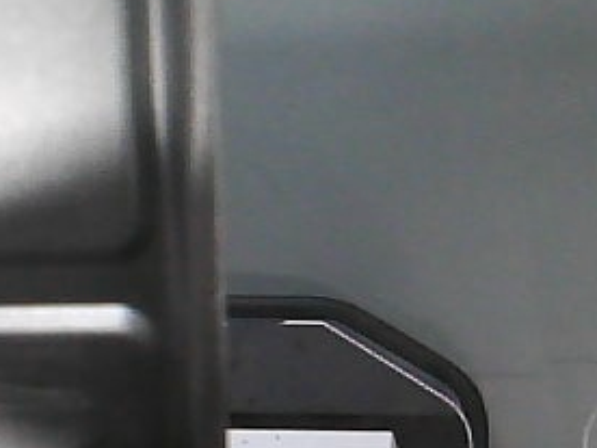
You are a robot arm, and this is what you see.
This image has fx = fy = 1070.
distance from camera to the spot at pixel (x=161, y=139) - 12.4 centimetres
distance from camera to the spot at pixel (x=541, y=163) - 93.8 centimetres
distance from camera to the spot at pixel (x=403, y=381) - 95.1 centimetres
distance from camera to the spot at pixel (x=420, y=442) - 94.1 centimetres
